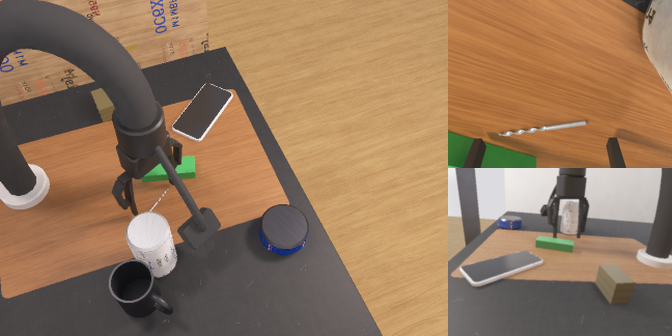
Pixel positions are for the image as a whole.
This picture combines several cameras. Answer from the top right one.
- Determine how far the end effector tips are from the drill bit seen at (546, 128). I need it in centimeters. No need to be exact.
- ~1 centimeter
